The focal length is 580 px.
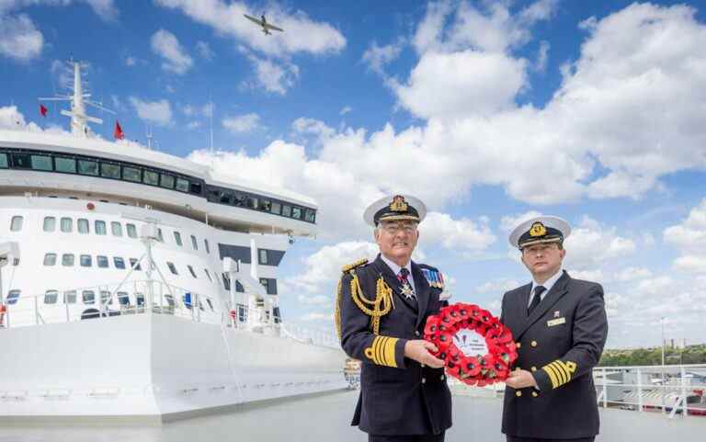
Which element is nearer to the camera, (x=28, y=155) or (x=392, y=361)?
(x=392, y=361)

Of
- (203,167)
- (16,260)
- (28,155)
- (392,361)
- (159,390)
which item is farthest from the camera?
(203,167)

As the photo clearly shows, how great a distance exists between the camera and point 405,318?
2.77 meters

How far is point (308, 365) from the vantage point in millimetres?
21859

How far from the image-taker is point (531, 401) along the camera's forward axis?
279 cm

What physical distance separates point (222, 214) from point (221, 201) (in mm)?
483

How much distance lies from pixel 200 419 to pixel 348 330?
9.12 meters

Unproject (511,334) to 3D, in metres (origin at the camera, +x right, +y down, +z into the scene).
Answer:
(0.75, 0.54, 2.78)

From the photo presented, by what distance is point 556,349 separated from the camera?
2766mm

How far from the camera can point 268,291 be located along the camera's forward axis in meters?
22.8

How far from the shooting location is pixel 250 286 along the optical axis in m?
17.7

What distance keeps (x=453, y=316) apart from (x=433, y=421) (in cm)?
49

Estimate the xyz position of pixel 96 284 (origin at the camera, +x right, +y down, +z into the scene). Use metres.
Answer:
(-6.46, 1.60, 14.77)

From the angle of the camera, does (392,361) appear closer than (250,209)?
Yes

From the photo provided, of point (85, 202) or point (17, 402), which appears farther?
point (85, 202)

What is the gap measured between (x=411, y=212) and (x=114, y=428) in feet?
26.6

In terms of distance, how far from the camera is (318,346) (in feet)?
74.7

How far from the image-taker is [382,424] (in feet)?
8.63

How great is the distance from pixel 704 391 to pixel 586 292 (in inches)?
370

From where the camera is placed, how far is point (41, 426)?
9719mm

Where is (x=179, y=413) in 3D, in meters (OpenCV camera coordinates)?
(-3.22, 3.59, 10.87)

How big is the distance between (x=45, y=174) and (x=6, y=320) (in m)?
5.96

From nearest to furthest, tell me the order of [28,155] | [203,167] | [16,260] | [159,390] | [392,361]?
[392,361]
[159,390]
[16,260]
[28,155]
[203,167]
